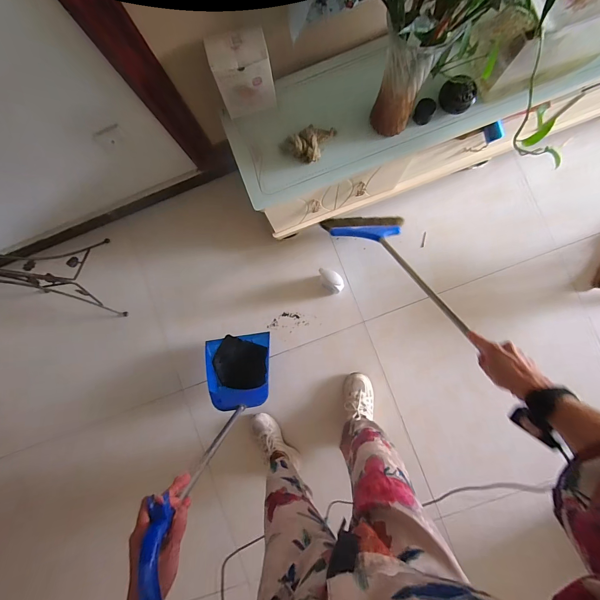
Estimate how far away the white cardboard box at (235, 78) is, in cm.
75.9
